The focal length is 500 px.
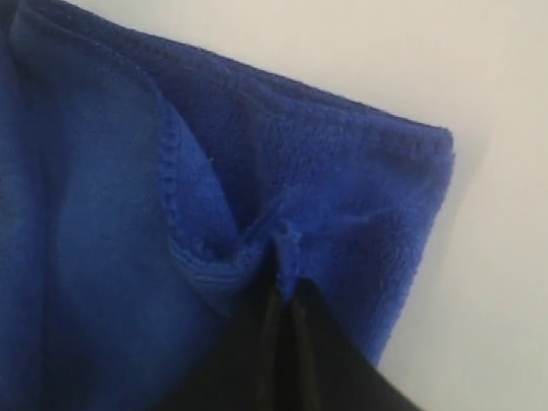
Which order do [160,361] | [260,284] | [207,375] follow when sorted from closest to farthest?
[207,375] → [260,284] → [160,361]

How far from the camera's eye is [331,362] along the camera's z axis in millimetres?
81

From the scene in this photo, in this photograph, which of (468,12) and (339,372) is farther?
(468,12)

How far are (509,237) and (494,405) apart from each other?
40mm

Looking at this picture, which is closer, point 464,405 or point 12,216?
point 464,405

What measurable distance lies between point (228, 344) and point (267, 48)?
0.324ft

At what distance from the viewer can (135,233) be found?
0.498 ft

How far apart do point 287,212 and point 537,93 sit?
6.9 centimetres

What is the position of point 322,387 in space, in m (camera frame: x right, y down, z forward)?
(0.007, 0.026, 0.074)

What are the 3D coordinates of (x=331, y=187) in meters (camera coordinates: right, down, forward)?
(0.015, -0.005, 0.132)

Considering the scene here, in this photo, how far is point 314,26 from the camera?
0.485 ft

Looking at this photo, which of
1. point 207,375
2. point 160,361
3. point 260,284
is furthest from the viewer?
point 160,361

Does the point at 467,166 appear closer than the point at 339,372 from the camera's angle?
No

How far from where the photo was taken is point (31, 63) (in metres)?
0.170

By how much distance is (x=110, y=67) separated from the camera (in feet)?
0.525

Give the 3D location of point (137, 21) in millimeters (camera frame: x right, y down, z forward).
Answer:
(-48, -64, 174)

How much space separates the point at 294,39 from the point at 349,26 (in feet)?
0.056

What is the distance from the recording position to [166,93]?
6.04 inches

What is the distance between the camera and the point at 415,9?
13.6 centimetres

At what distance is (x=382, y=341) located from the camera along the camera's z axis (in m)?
0.130

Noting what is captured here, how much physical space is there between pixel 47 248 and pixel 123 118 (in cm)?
4.8

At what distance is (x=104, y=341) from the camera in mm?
151
